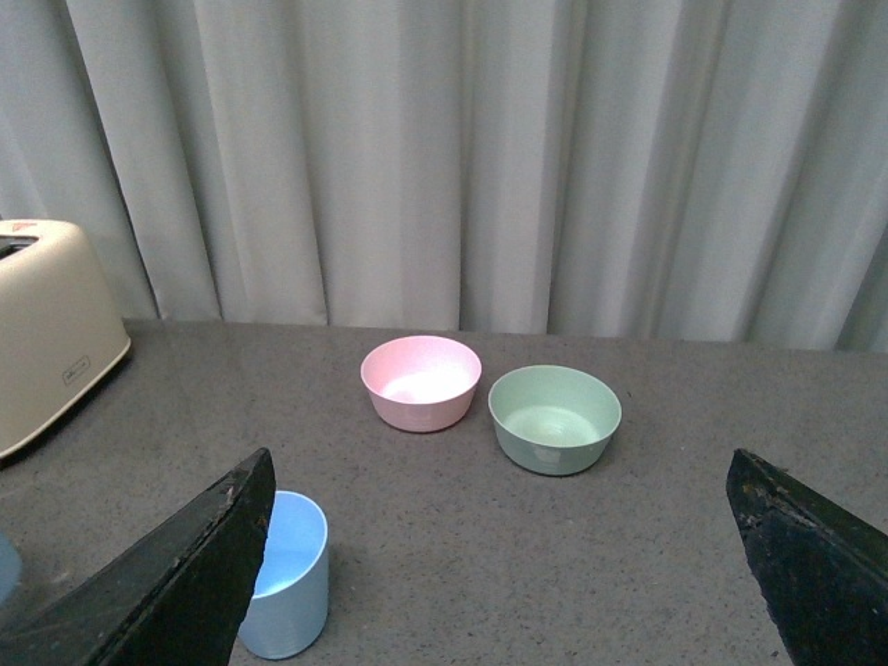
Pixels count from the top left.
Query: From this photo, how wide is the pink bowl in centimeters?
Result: The breadth of the pink bowl is about 11.3 centimeters.
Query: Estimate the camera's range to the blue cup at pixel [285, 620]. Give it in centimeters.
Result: Seen from the camera, the blue cup at pixel [285, 620] lies at a depth of 32.1 centimeters.
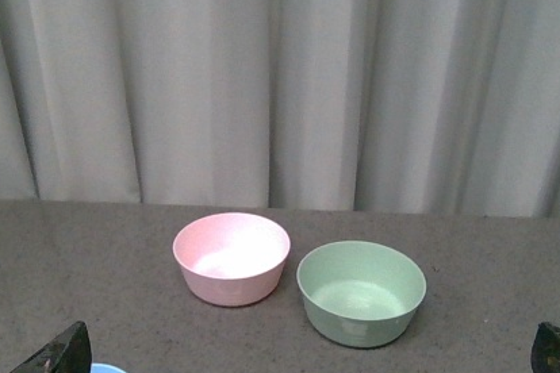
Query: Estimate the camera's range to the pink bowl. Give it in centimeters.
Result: Seen from the camera, the pink bowl lies at a depth of 60.9 centimeters.
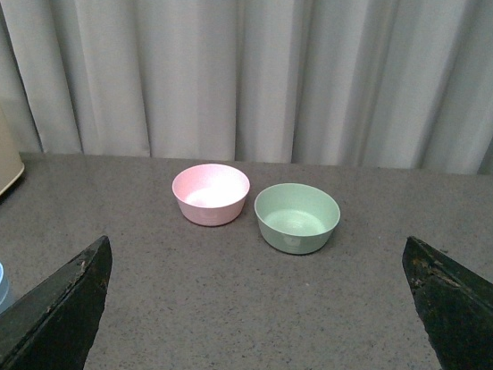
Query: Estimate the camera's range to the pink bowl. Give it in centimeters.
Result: Seen from the camera, the pink bowl lies at a depth of 60.8 centimeters.
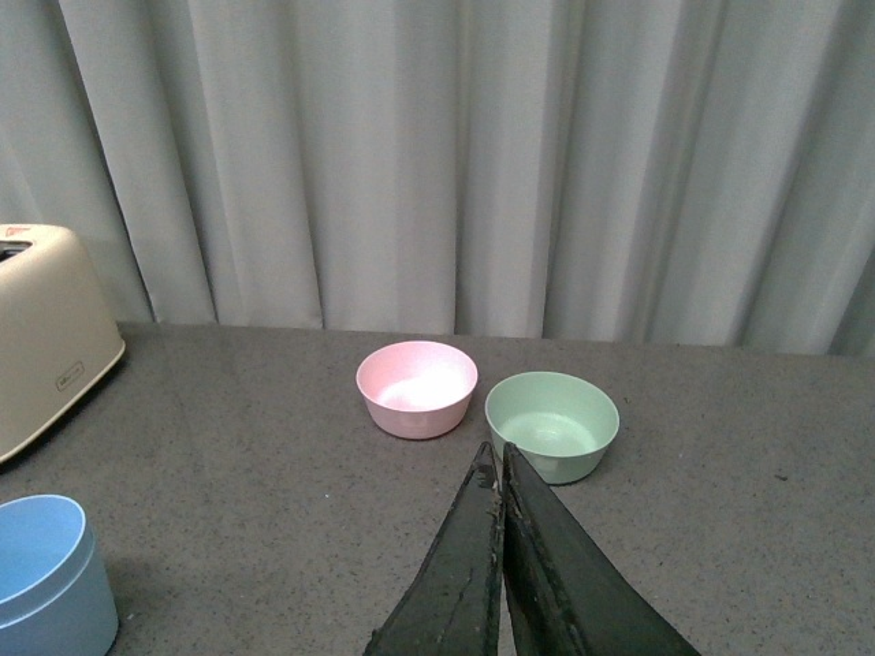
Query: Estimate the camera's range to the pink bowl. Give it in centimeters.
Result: Seen from the camera, the pink bowl lies at a depth of 59.6 centimeters.
